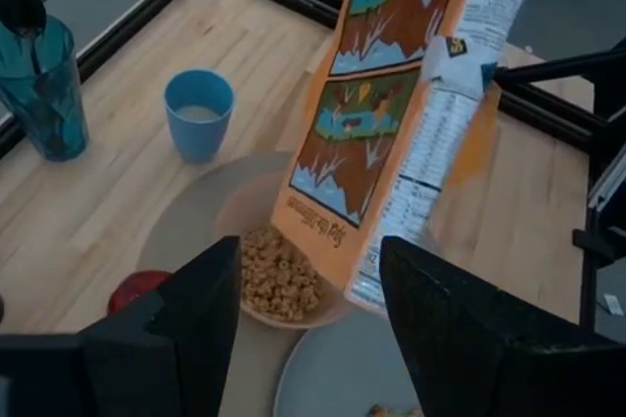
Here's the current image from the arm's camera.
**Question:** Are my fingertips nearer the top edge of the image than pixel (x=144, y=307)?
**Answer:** yes

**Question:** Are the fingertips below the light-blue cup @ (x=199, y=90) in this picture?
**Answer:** yes

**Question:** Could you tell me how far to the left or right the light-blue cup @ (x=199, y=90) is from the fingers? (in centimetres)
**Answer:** 10.6 to the left

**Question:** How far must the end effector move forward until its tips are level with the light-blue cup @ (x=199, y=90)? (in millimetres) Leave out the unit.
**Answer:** 413

